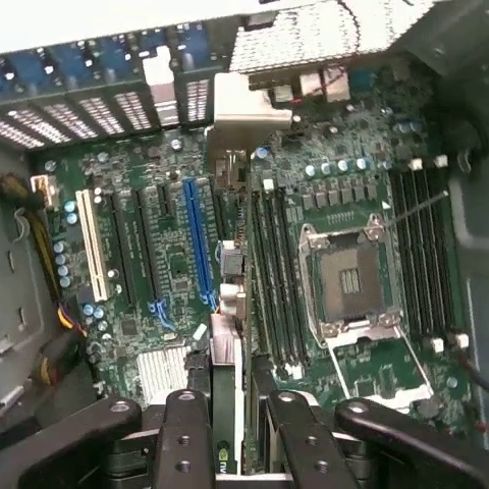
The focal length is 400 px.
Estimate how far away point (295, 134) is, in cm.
30.7
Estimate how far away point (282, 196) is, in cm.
31.3
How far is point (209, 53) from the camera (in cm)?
20.5
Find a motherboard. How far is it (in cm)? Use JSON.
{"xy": [336, 224], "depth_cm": 32.2}
